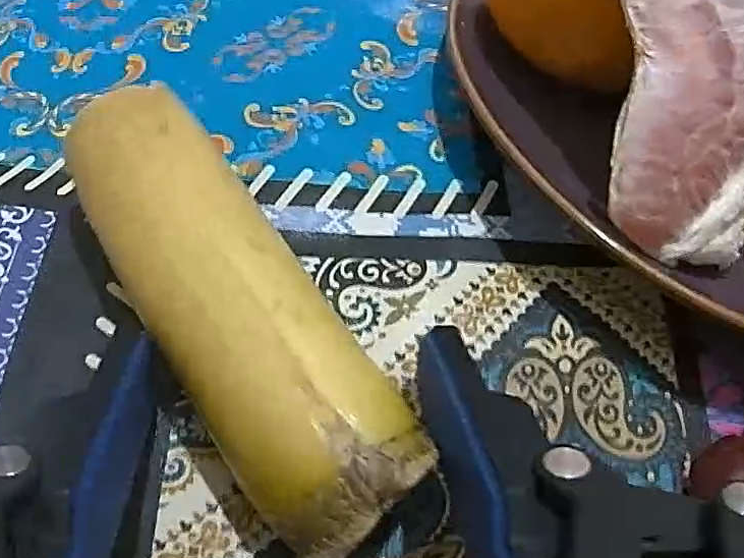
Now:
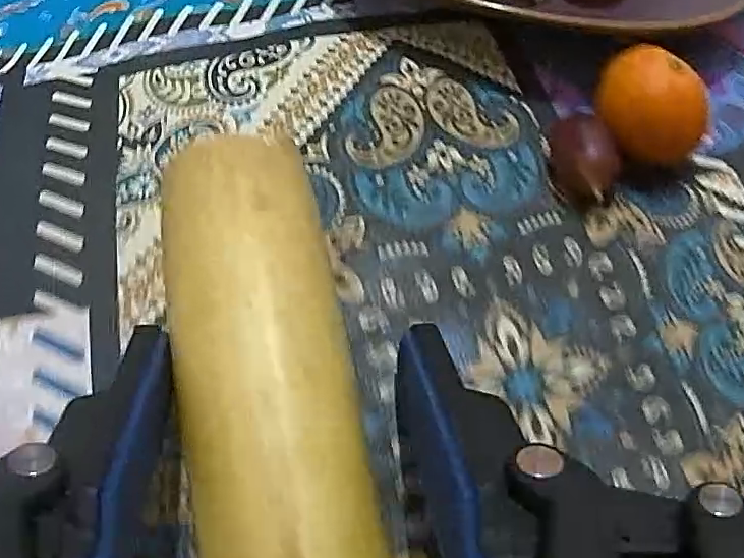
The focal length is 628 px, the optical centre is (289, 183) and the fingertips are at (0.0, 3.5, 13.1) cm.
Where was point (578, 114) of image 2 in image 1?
[734, 432]
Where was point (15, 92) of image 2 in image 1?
[70, 231]
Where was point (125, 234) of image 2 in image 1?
[172, 487]
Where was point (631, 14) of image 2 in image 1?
out of view
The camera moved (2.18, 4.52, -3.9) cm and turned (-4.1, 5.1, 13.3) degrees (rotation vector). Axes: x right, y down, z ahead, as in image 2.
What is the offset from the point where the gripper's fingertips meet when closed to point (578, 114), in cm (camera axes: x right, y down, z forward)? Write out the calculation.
In image 1: (734, 432)
Lens distortion: too large to triangulate
Depth ~ 15.4 cm
Right of the camera ~ 7.7 cm
Down from the camera ~ -1.8 cm
Offset = (right, down, depth) - fingertips = (7.7, -1.8, 15.4) - (0.0, 3.5, 13.1) = (7.7, -5.3, 2.3) cm
If I closed now, would that point be between the fingertips? no
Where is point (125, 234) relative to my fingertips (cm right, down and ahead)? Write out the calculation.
In image 1: (172, 487)
Lens distortion: too large to triangulate
Depth ~ 15.6 cm
Right of the camera = (x - centre x) * depth / focal length = (125 - 289) * 15.6 / 628 = -4.1 cm
Down from the camera = (y - centre y) * depth / focal length = (234 - 183) * 15.6 / 628 = 1.3 cm
Offset = (right, down, depth) - fingertips = (-4.1, 1.3, 15.6) - (0.0, 3.5, 13.1) = (-4.1, -2.2, 2.5) cm
If I closed now, would that point be between the fingertips? no
